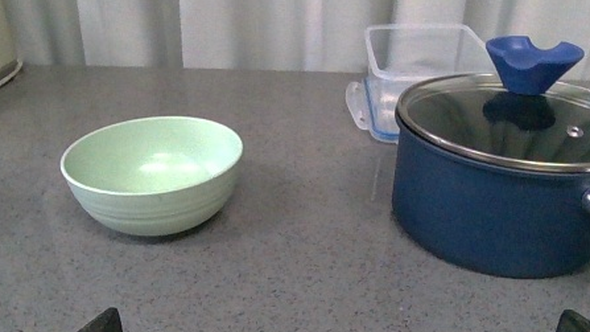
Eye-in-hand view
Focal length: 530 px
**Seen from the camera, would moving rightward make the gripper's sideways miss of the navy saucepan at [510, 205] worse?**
no

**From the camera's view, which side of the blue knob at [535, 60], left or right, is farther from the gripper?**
right

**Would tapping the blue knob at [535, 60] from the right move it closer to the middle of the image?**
yes

